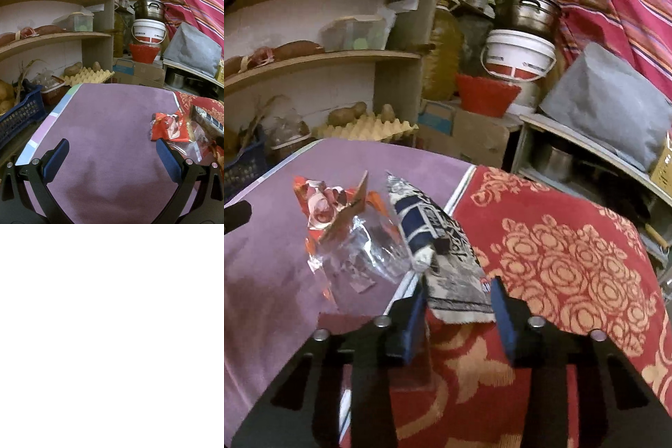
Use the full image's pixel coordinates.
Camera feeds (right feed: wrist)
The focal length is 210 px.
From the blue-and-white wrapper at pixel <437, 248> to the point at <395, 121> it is 704 millimetres.
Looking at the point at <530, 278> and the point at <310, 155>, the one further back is the point at <310, 155>.
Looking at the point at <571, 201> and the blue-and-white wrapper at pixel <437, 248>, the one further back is the point at <571, 201>.
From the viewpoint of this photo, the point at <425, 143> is 717 millimetres away.
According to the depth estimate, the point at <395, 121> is 684 millimetres from the camera.
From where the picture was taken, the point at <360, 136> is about 560 millimetres away.
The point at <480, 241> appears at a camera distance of 223 millimetres.
